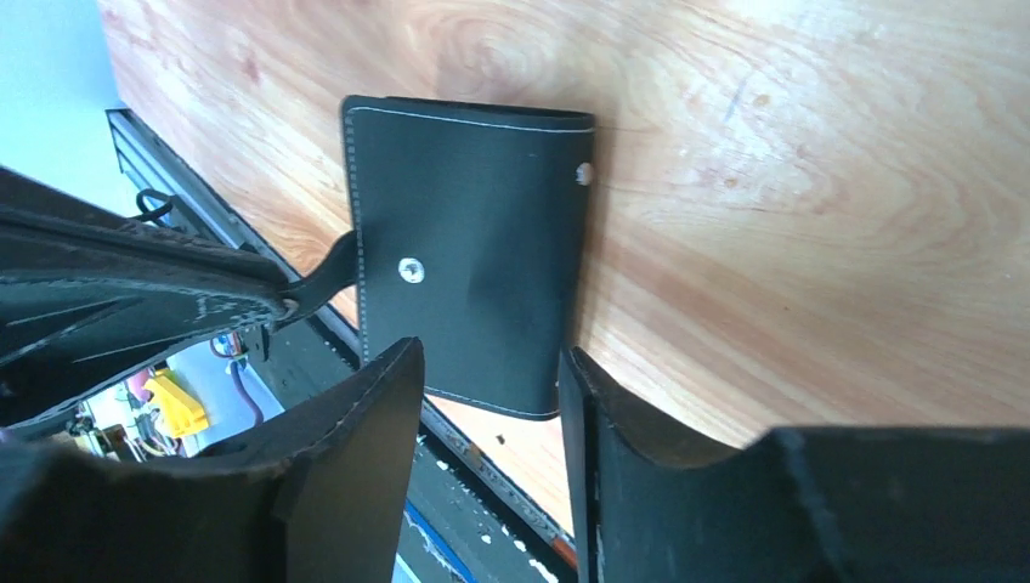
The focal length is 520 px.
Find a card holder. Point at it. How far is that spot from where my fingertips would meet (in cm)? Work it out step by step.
Where the fingertips would meet: pixel (488, 351), depth ≈ 14.9 cm
Card holder: pixel (470, 175), depth ≈ 15.0 cm
Forward = object depth - fingertip depth = 15.0 - 14.9 = 0.1 cm
Right of the fingertips ≈ -0.5 cm
Down from the fingertips ≈ -5.1 cm
Distance = √(forward² + right² + down²) = √(0.1² + (-0.5)² + (-5.1)²) = 5.1 cm
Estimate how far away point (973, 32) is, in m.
0.092
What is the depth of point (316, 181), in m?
0.284
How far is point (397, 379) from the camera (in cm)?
12.4
